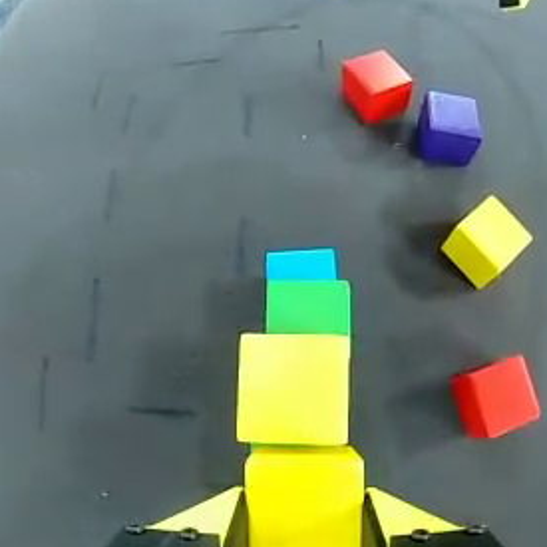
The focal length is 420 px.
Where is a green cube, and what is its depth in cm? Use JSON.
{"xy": [299, 305], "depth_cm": 14.8}
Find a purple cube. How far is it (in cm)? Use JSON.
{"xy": [450, 136], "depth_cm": 19.8}
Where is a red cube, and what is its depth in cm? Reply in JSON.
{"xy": [498, 404], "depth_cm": 16.9}
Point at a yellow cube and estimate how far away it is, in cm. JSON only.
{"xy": [490, 237], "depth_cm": 18.2}
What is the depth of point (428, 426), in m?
0.197
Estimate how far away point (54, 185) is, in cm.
23.0
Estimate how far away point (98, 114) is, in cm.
24.0
